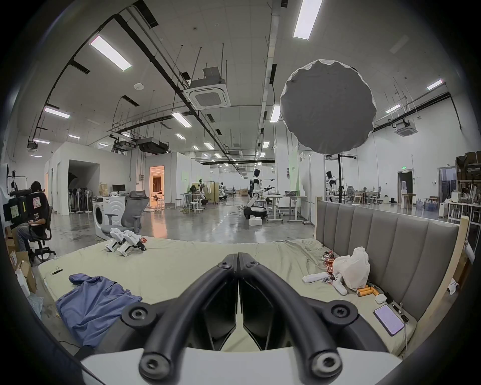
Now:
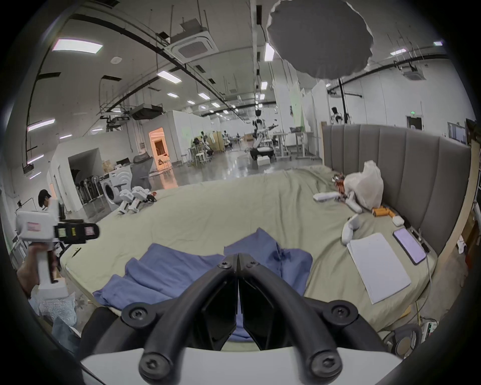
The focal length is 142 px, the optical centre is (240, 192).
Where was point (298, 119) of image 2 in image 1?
[294, 183]
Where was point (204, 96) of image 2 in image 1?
[208, 145]
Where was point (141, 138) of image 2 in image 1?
[142, 170]
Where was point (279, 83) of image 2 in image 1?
[280, 143]
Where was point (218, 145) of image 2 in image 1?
[213, 196]
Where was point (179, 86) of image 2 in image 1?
[188, 130]
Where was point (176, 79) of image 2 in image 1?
[187, 123]
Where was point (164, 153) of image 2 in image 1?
[160, 190]
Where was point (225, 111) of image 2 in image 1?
[225, 163]
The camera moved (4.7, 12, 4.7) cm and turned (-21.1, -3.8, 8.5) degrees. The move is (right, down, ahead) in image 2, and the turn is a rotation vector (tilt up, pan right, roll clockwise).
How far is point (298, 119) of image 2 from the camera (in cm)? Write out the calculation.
In image 1: (294, 183)
Lens distortion: too large to triangulate
Depth: about 347.9 cm
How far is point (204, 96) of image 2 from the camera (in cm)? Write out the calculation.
In image 1: (208, 145)
Lens distortion: too large to triangulate
Depth: about 638.2 cm
